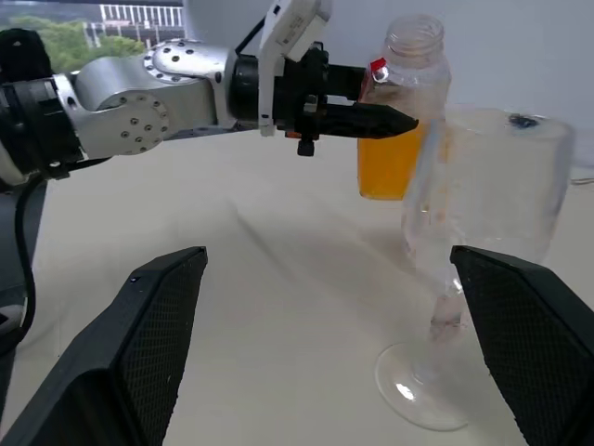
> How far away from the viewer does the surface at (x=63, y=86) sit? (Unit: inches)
around 10.0 inches
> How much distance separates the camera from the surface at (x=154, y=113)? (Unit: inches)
around 10.6 inches
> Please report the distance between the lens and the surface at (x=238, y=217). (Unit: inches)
around 17.1 inches
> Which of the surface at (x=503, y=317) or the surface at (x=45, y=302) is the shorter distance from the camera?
the surface at (x=503, y=317)
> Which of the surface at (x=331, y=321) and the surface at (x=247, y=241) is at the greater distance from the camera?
the surface at (x=247, y=241)
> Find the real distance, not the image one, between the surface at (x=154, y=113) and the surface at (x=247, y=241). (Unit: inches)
around 6.6 inches
